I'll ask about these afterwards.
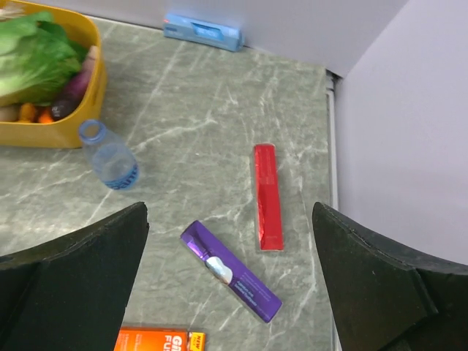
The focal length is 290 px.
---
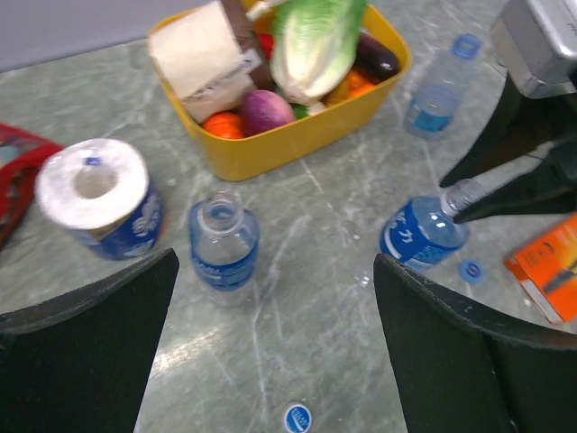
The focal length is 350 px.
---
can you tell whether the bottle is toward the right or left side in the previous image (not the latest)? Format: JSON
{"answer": "left"}
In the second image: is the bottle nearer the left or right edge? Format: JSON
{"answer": "right"}
